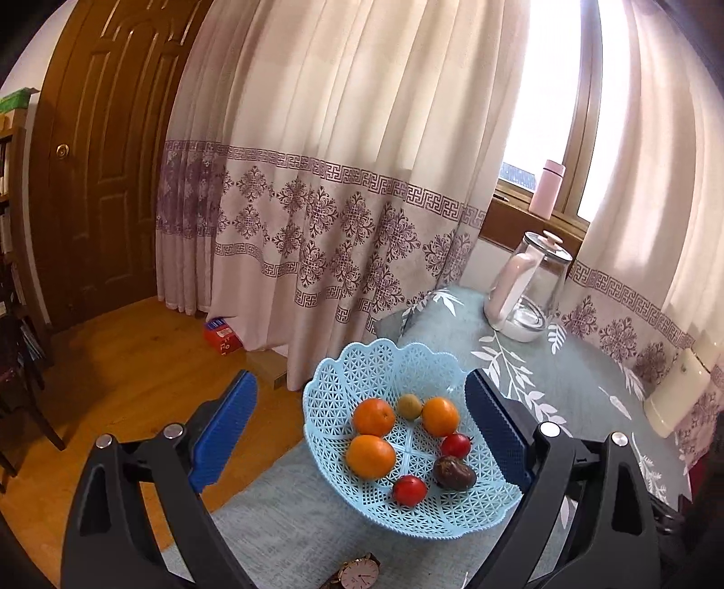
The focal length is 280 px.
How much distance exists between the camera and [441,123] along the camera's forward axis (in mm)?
573

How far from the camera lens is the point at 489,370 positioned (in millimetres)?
375

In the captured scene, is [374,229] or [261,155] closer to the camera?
[374,229]

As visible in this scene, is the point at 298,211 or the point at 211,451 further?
the point at 298,211

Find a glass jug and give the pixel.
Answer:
(526, 290)

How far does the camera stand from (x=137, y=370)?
0.95m

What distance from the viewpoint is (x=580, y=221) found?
2.057ft

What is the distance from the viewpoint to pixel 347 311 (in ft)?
2.79

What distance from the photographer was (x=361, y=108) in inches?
24.65

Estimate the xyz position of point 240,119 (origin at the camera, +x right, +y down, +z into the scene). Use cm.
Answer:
(-44.9, -67.3, 83.3)

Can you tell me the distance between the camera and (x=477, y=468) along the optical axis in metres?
0.22

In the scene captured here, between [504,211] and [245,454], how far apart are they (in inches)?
44.76

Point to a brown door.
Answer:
[103, 159]

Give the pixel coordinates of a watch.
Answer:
[357, 575]

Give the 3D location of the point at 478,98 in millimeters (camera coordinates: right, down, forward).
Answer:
(288, -481, 503)

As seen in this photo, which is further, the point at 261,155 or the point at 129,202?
the point at 129,202

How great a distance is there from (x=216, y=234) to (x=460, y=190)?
931 millimetres

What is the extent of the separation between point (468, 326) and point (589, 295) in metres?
0.41

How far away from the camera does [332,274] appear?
2.843ft

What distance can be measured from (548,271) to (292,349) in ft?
2.80
